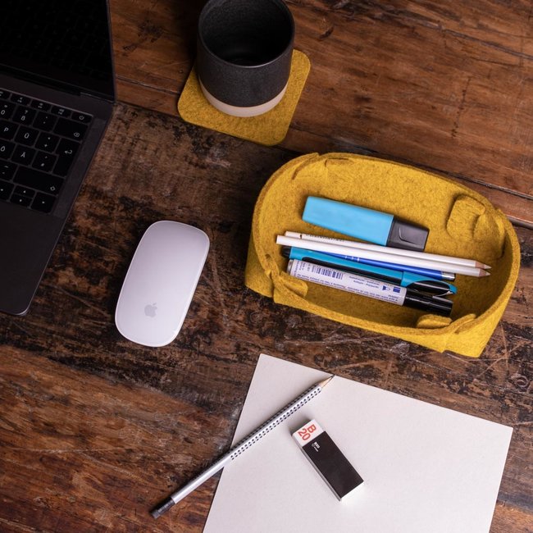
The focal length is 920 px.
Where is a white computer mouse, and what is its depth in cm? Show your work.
Pixel: (161, 283)
Endpoints: (138, 342), (184, 224)
Size in the image = sqrt((184 - 138)^2 + (342 - 224)^2) = 127 px
Real size ≈ 10.8 cm
Distance = focal length * real size / size in the image = 920 * 10.8 / 127 = 78.2 cm
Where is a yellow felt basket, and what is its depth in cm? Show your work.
Pixel: (403, 200)
Endpoints: (255, 207), (513, 284)
Size in the image = sqrt((513 - 255)^2 + (284 - 207)^2) = 269 px
Real size ≈ 22.9 cm
Distance = focal length * real size / size in the image = 920 * 22.9 / 269 = 78.3 cm
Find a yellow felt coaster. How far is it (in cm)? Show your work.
Pixel: (247, 125)
Endpoints: (181, 117), (298, 99)
Size in the image = sqrt((298 - 181)^2 + (117 - 99)^2) = 118 px
Real size ≈ 10.8 cm
Distance = focal length * real size / size in the image = 920 * 10.8 / 118 = 84.2 cm
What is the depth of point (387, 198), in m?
0.800
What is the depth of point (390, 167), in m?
0.782
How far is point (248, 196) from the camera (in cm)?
83.1
